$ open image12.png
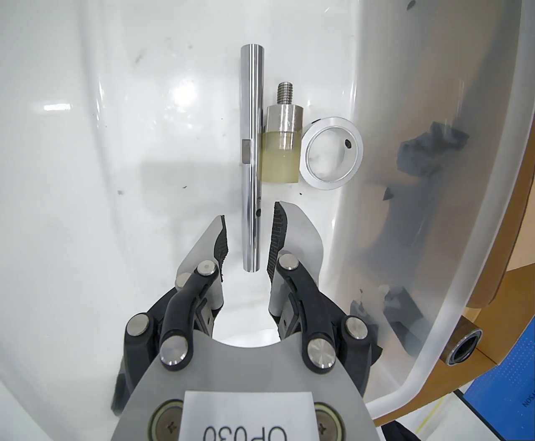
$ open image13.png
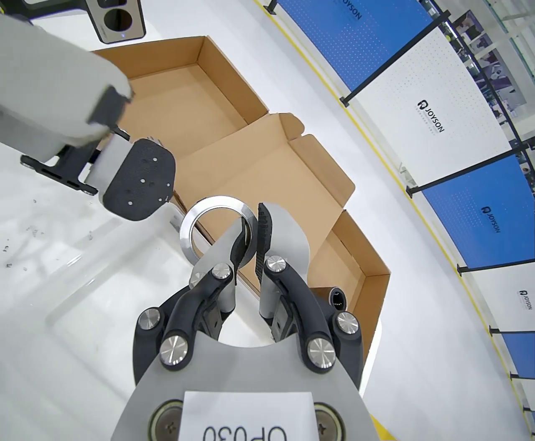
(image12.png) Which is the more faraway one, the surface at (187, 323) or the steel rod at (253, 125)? the steel rod at (253, 125)
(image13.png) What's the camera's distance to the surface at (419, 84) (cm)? 191.1 cm
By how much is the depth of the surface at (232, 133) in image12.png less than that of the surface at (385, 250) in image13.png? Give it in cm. 169.2 cm
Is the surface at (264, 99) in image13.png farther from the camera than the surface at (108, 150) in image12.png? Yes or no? yes
